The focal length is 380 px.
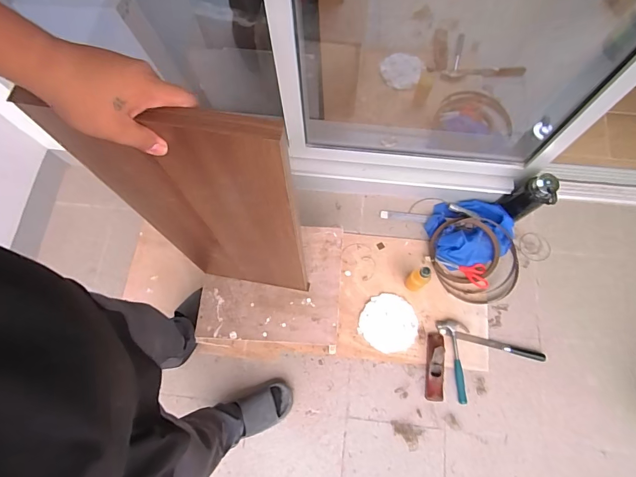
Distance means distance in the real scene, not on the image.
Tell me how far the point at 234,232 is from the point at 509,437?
103.7 cm

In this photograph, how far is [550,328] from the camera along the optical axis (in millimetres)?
1209

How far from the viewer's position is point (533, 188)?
1.091m

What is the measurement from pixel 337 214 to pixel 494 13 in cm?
100.6

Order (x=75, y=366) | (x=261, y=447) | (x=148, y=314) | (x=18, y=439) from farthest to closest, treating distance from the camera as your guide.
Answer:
(x=261, y=447) > (x=148, y=314) > (x=75, y=366) > (x=18, y=439)

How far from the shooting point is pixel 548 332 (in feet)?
3.958

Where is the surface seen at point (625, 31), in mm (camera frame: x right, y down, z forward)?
(983, -662, 1211)

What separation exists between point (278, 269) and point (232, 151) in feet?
1.533

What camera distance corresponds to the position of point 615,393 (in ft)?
3.735

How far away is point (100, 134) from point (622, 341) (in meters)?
1.488

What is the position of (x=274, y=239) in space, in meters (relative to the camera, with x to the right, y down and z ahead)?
(-0.071, 0.001, 0.620)

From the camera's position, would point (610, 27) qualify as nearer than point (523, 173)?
No

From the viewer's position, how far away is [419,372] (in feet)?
3.776

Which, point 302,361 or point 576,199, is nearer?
point 302,361

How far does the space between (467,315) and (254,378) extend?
2.279 ft

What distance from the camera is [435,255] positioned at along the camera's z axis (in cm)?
124.1

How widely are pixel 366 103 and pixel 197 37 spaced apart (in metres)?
0.654

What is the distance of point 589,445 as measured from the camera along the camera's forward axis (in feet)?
3.602

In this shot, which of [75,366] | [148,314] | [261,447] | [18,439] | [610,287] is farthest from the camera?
[610,287]

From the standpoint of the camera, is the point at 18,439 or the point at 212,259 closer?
the point at 18,439

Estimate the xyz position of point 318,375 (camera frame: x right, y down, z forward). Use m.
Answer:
(0.001, 0.421, 1.167)

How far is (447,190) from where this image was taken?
1.244 m

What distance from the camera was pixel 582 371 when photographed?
116.8cm
